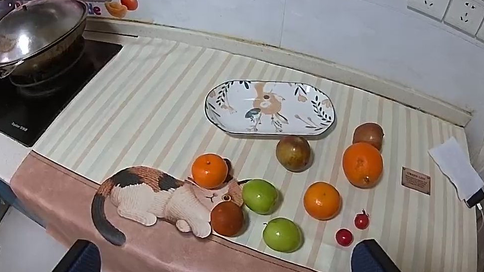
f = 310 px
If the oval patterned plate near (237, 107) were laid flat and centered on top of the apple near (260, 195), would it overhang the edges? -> Yes
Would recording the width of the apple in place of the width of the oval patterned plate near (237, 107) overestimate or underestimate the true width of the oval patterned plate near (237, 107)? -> Underestimate
